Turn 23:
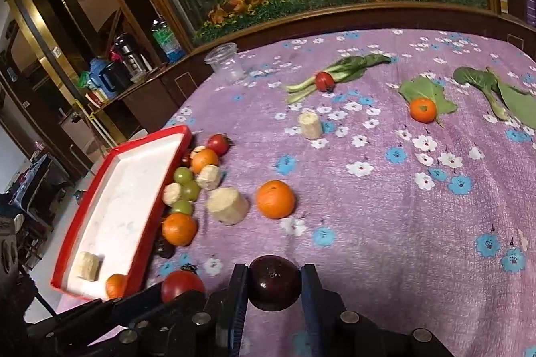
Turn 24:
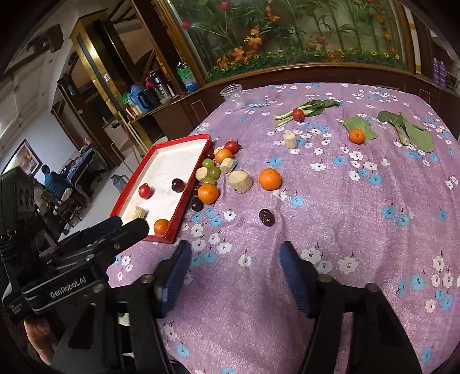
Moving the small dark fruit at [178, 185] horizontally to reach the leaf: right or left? Right.
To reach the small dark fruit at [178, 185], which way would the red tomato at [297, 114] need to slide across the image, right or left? Left.
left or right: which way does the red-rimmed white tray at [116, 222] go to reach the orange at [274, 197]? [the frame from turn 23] Right.
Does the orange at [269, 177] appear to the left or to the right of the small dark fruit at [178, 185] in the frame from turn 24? Right.
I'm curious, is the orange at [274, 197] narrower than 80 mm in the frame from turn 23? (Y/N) Y.
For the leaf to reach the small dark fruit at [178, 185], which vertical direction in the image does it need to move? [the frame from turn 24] Down.
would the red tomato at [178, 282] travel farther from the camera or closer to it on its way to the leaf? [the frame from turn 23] Farther.
